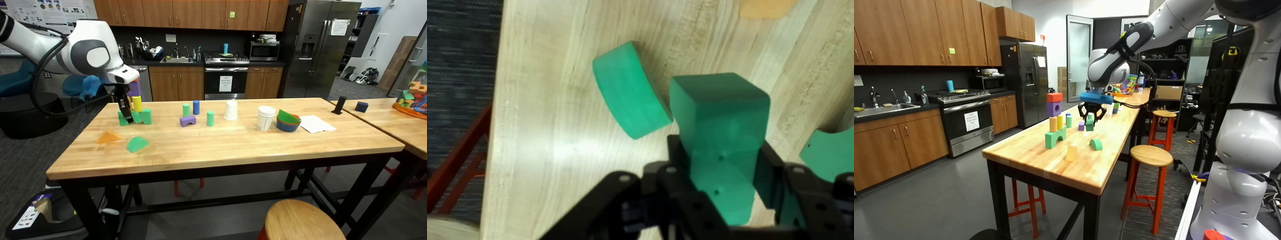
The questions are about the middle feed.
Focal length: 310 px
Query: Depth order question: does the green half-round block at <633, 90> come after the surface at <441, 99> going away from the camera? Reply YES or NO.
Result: NO
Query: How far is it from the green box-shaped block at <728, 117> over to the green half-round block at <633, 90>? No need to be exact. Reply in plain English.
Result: Measured point to point, the green box-shaped block at <728, 117> and the green half-round block at <633, 90> are 0.11 meters apart.
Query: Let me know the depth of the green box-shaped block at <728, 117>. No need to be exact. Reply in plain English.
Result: The distance between the lens and the green box-shaped block at <728, 117> is 0.13 meters.
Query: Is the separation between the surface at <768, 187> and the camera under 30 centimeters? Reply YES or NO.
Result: YES
